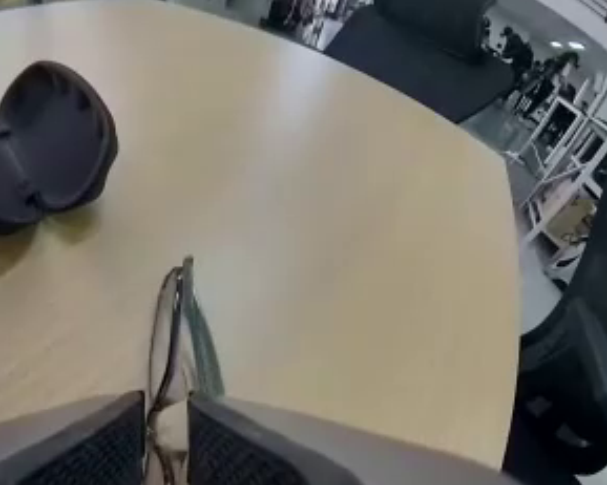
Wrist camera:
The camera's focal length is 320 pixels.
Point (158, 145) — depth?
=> Relative to the camera, point (158, 145) sits at a depth of 24.0 cm.
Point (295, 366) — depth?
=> Relative to the camera, point (295, 366) sits at a depth of 16.1 cm.
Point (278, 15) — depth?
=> Relative to the camera, point (278, 15) sits at a depth of 307.2 cm.
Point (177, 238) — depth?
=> Relative to the camera, point (177, 238) sits at a depth of 18.3 cm.
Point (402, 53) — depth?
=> Relative to the camera, point (402, 53) sits at a depth of 77.5 cm.
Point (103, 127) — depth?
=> Relative to the camera, point (103, 127) sits at a depth of 15.5 cm.
